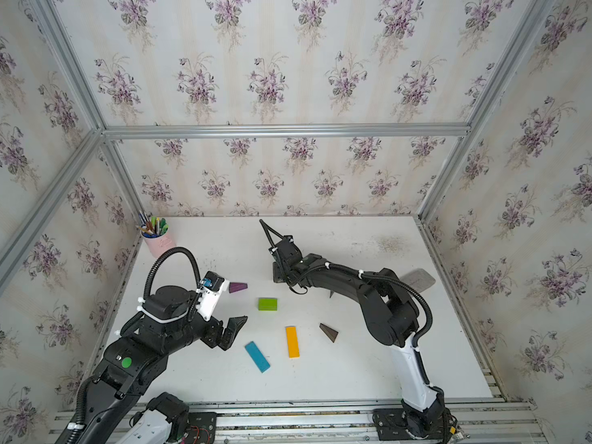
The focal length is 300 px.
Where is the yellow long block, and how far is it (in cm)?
(290, 331), 90.7 cm
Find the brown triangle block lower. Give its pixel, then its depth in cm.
(332, 334), 88.2 cm
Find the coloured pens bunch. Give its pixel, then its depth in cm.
(150, 227), 104.1 cm
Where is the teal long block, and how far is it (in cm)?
(251, 347), 87.1 cm
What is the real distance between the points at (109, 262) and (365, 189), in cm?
98.3
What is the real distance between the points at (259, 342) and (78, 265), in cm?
58.9
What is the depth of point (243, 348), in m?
0.88
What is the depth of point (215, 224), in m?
1.23
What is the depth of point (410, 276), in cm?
102.0
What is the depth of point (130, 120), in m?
0.94
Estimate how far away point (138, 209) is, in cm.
118.3
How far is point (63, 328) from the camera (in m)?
0.81
